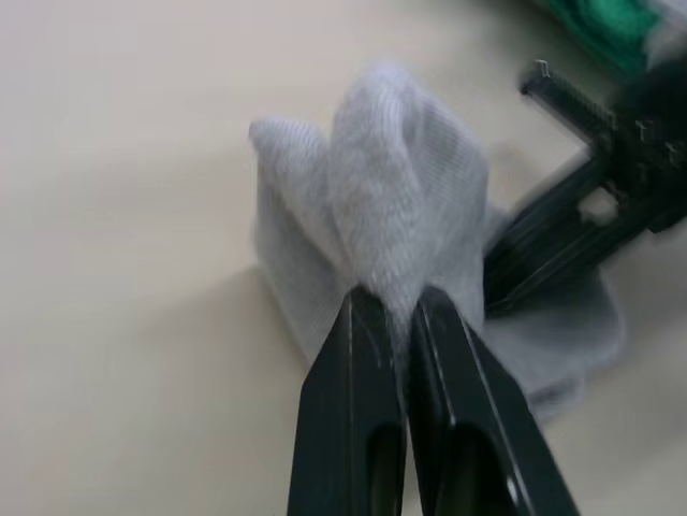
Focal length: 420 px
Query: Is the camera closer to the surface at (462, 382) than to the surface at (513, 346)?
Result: Yes.
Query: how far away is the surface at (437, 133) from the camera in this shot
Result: 10.3 centimetres.
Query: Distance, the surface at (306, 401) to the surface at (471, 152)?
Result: 7.9 centimetres.
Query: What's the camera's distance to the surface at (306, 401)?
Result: 6.3 centimetres.
